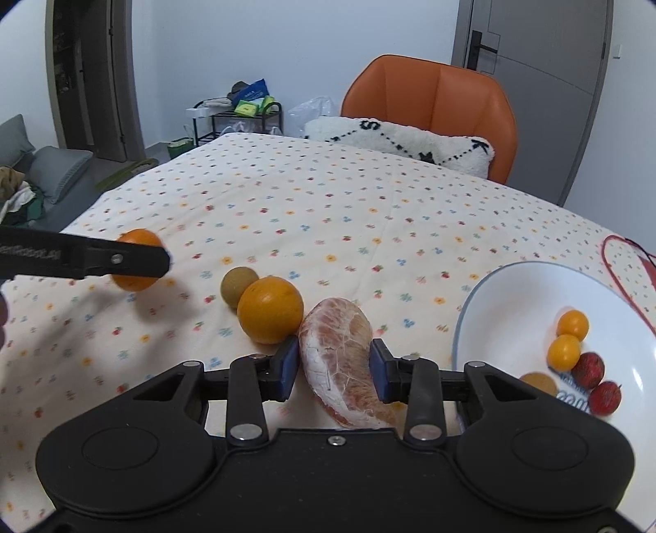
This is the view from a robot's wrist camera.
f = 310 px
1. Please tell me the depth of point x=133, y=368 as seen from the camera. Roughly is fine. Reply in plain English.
Looking through the camera, point x=133, y=368 is about 15 cm away.
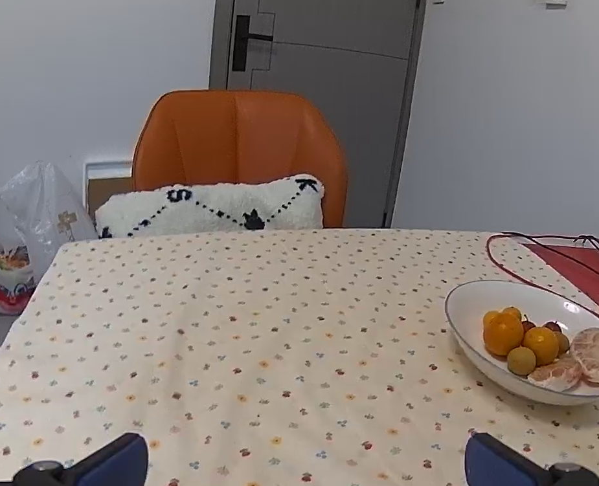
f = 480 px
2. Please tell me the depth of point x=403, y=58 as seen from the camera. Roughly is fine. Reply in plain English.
Looking through the camera, point x=403, y=58 is about 201 cm away.
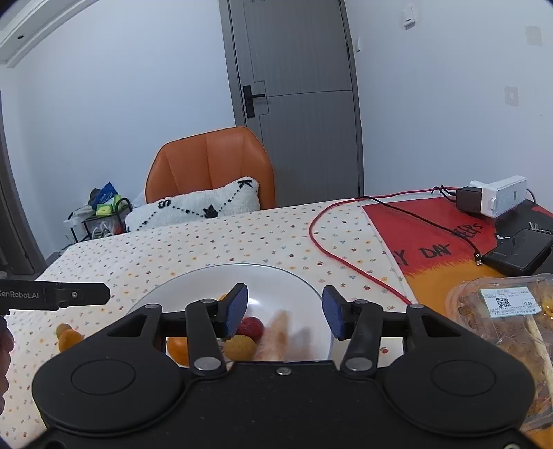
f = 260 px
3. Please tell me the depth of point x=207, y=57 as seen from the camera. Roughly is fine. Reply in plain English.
Looking through the camera, point x=207, y=57 is about 145 cm away.
